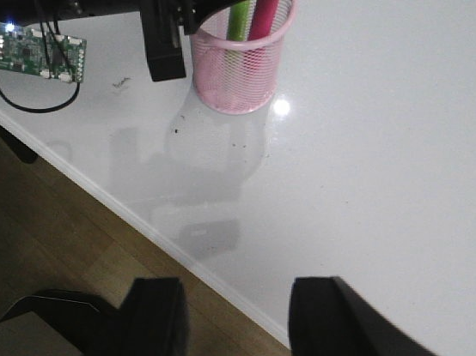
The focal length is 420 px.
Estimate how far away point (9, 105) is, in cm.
40.0
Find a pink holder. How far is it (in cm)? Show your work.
Pixel: (234, 72)
Endpoints: (192, 57), (279, 57)
Size in the image = 279 - 192 = 87 px
Real size ≈ 7.1 cm
Distance = focal length · real size / size in the image = 420 · 7.1 / 87 = 34.3 cm
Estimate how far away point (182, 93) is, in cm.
40.7
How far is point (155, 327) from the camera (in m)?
0.088
